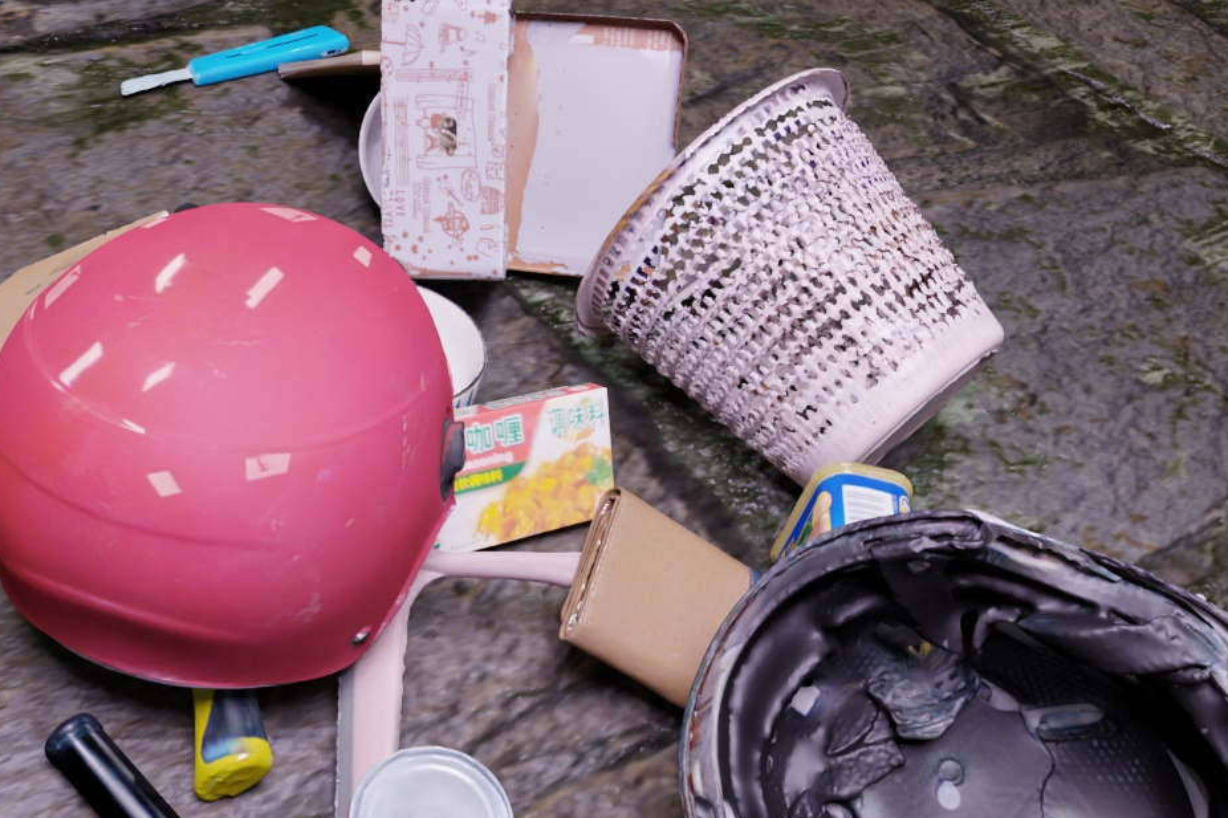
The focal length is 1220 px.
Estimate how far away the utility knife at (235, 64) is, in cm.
99.0
